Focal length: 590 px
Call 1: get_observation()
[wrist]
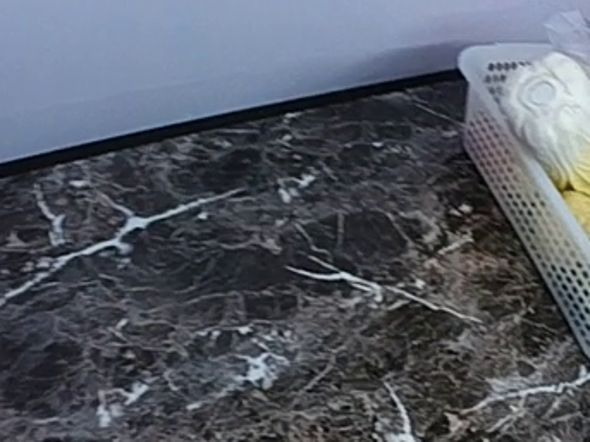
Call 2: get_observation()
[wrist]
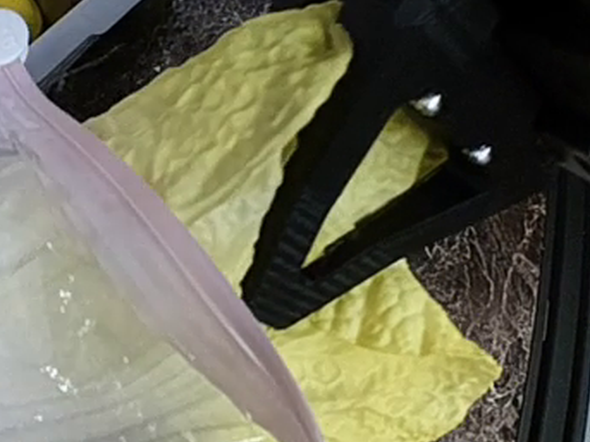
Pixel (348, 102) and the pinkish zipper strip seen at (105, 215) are 0.050 m apart.
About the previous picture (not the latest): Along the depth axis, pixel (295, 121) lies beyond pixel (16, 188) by 0.113 m.
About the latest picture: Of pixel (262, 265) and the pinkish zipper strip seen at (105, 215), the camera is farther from pixel (262, 265).
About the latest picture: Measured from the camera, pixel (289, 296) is 0.139 m away.
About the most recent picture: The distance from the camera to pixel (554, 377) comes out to 0.350 m.
